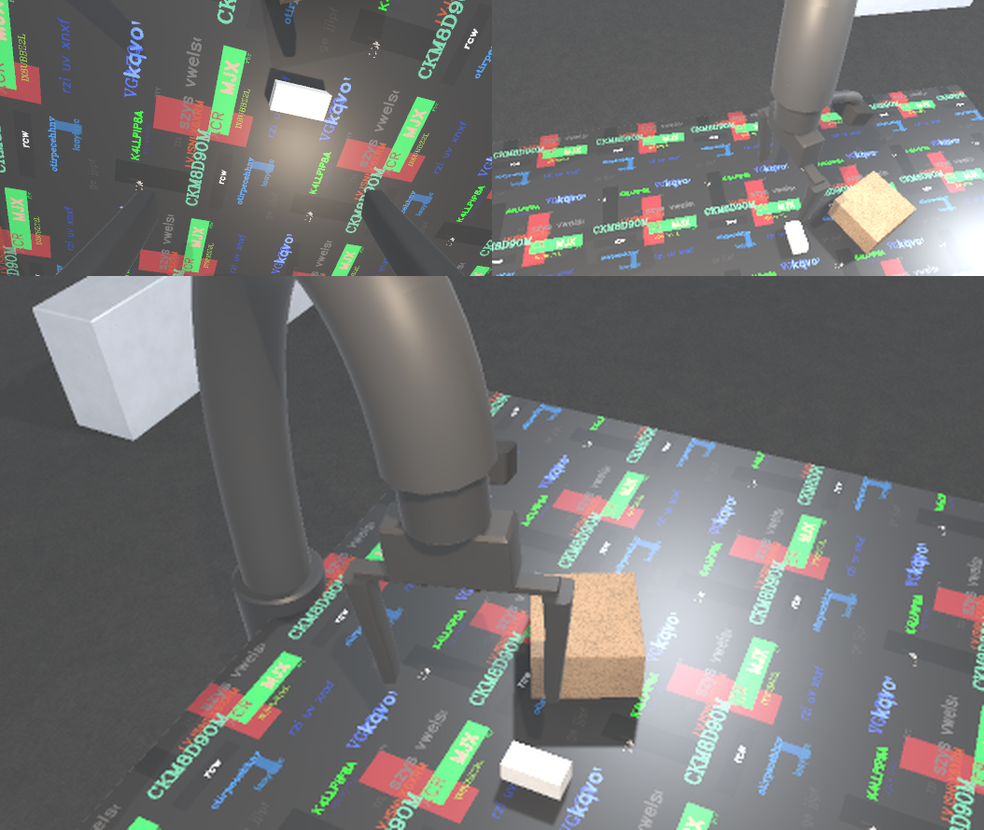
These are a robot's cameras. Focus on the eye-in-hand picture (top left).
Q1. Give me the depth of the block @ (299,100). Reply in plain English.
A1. The estimated depth of the block @ (299,100) from the camera is 227 mm.

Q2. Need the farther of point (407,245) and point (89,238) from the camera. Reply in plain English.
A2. Of point (407,245) and point (89,238), the one with the larger depth is point (89,238).

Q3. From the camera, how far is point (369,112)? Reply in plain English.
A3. The image puts point (369,112) at a depth of 252 mm.

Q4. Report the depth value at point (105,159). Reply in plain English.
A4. The image puts point (105,159) at a depth of 277 mm.

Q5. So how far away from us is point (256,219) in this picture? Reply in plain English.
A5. From the lens, point (256,219) is about 304 mm away.

